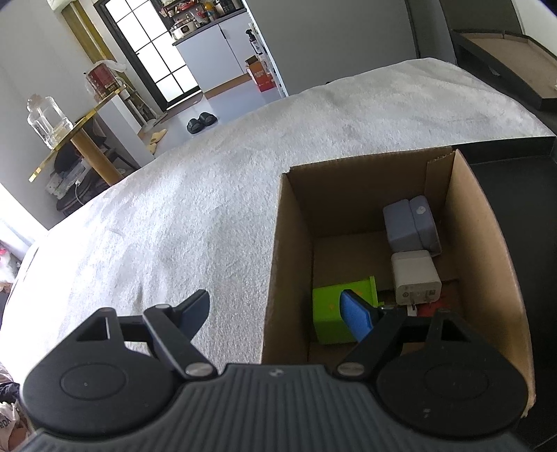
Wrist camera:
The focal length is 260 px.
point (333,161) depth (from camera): 0.192 metres
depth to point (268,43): 1.121 metres
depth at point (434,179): 0.183 metres
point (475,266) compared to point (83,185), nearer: Point (475,266)
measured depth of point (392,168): 0.187 metres
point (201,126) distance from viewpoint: 1.819 metres
